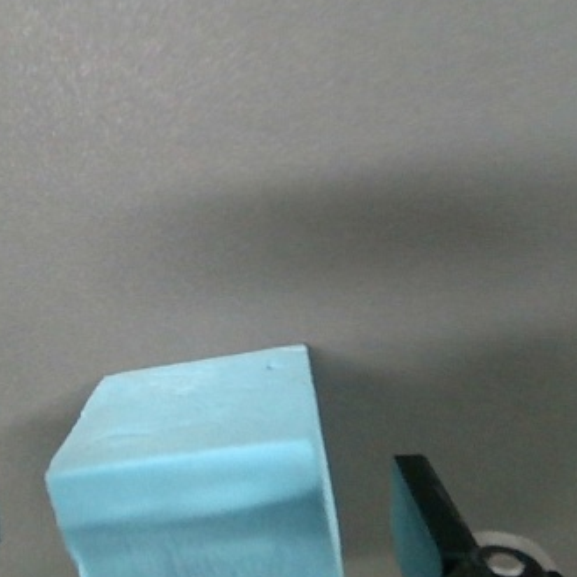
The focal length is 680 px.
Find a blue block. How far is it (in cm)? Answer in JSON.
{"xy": [188, 481], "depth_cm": 13.4}
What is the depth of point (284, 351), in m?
0.197
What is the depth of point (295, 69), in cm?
18.7
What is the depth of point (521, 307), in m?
0.194
